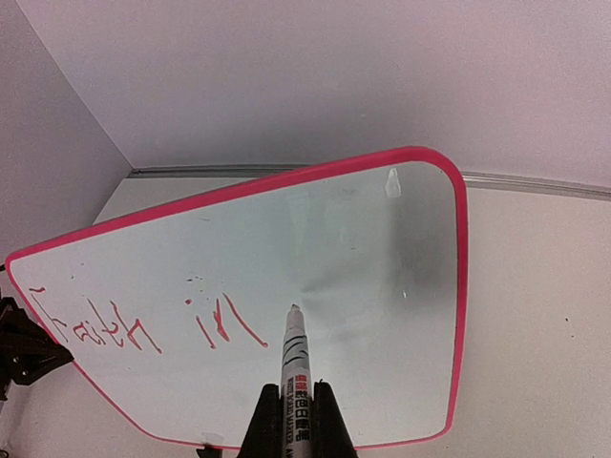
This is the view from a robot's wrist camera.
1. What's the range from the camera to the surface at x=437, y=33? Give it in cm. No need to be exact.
33 cm or so.
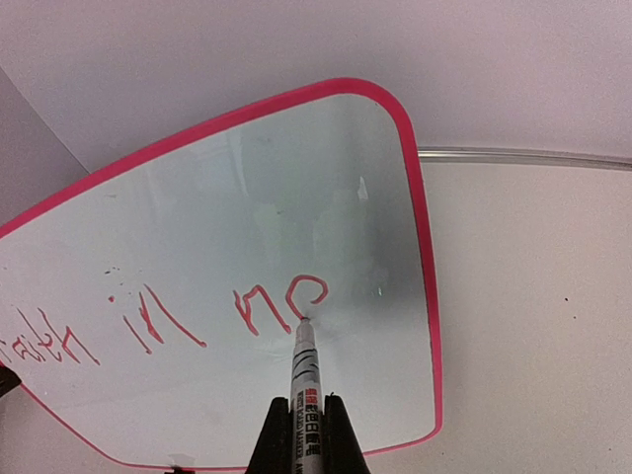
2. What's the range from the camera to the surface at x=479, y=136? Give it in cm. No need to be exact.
44 cm or so.
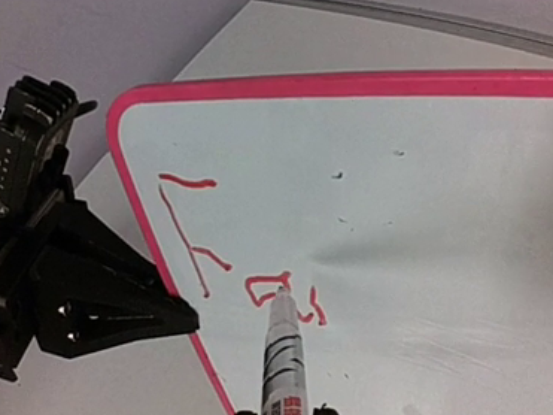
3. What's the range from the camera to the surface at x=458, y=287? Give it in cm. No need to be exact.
16 cm or so.
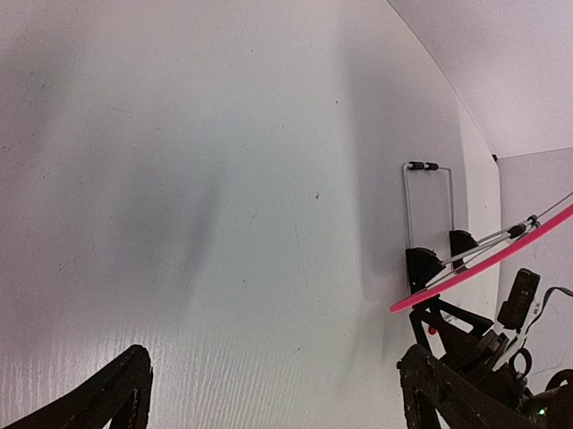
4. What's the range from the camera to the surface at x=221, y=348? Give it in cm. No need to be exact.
17 cm or so.
